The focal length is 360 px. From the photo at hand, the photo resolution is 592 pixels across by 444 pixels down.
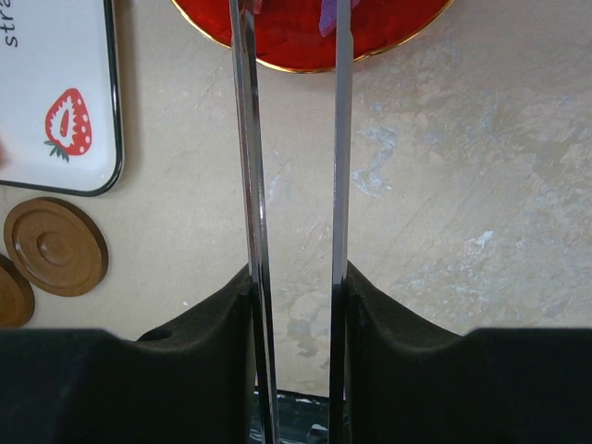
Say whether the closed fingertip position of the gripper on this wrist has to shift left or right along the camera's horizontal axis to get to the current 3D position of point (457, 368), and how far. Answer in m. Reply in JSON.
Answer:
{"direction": "right", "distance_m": 0.017}

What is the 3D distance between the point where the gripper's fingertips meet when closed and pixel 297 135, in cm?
18.0

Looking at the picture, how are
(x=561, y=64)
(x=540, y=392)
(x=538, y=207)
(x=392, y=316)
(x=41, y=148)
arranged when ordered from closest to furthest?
(x=540, y=392) < (x=392, y=316) < (x=561, y=64) < (x=538, y=207) < (x=41, y=148)

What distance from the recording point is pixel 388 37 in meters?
0.240

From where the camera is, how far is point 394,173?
30.3 centimetres

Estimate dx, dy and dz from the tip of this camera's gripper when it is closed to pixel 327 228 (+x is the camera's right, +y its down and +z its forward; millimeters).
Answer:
(24, -14, 180)

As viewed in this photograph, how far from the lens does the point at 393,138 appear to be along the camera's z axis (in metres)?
0.293

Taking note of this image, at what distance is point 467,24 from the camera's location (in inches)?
10.17

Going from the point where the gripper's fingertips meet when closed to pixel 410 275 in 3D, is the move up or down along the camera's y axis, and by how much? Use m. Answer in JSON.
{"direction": "down", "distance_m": 0.029}

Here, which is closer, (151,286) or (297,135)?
(297,135)

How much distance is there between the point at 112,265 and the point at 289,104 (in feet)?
0.820

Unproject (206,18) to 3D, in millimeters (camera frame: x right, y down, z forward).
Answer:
(-67, -147, 253)

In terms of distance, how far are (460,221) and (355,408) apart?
256 millimetres

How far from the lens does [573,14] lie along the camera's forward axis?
248mm

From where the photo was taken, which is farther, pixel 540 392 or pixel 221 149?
pixel 221 149

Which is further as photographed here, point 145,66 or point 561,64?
point 145,66

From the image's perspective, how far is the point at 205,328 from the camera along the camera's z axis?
0.256ft

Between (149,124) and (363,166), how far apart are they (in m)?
0.191

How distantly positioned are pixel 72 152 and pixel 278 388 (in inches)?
12.66

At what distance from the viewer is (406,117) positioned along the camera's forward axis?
286 mm

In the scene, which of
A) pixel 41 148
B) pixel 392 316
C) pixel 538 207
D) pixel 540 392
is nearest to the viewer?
pixel 540 392

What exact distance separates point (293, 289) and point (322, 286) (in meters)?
0.029

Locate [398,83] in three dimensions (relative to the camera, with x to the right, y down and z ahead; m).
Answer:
(0.074, -0.110, 0.279)

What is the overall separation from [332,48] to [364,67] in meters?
0.032

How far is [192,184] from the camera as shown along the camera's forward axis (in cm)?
33.3

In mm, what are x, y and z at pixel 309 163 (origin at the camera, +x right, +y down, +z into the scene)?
(6, -54, 311)

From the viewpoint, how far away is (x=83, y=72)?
1.008ft
